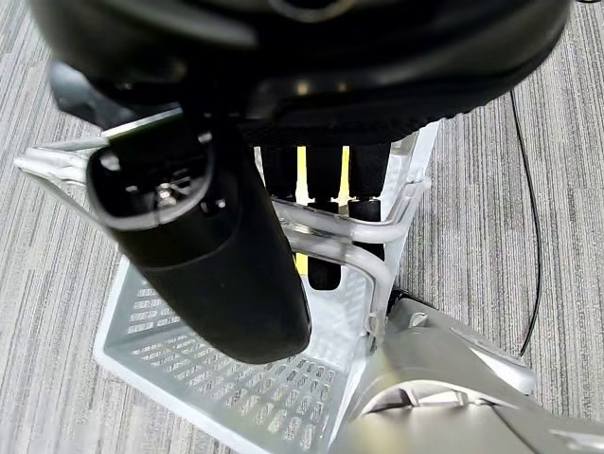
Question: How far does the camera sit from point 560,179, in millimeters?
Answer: It's roughly 595 millimeters from the lens.

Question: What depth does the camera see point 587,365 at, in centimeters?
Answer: Looks like 50.6 centimeters.

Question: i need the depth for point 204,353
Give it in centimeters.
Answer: Point 204,353 sits about 32.9 centimeters away.

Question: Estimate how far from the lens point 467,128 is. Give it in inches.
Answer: 26.1 inches or so.

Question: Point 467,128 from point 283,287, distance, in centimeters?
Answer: roughly 74.0 centimeters

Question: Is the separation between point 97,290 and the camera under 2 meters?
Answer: yes

